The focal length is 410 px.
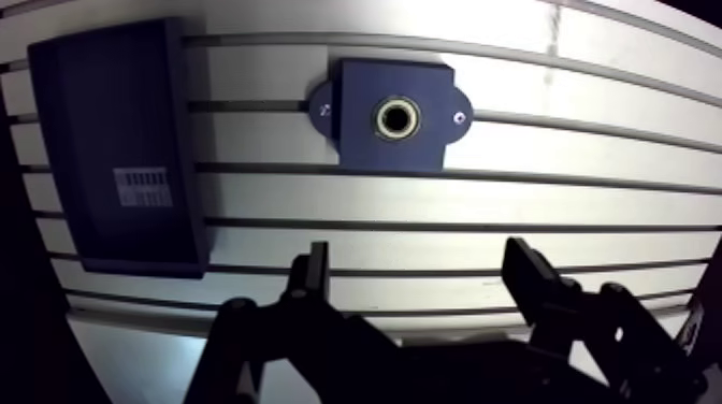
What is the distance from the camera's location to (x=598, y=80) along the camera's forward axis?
27.9 centimetres

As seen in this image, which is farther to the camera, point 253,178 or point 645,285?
point 645,285

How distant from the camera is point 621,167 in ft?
1.04

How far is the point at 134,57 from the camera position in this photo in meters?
0.26

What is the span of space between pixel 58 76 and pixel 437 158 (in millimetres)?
306

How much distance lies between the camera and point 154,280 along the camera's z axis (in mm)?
370

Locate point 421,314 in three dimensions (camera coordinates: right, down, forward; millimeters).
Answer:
(76, 108, 397)

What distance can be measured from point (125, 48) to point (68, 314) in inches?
12.43

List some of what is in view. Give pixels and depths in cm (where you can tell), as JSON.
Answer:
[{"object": "metal bearing ring", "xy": [398, 116]}, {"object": "dark blue housing", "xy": [360, 138], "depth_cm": 27.8}]

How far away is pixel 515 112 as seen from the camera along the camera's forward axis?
0.29 metres

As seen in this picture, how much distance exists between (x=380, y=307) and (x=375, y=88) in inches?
8.47

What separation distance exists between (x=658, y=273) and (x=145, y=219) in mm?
555

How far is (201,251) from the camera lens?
0.32 m

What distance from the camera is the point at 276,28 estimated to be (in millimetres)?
263

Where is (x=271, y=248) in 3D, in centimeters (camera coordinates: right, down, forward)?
(-6.4, 3.7, 35.2)

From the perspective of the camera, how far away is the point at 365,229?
0.35m

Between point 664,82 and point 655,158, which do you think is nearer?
point 664,82

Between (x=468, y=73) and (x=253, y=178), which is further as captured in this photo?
(x=253, y=178)
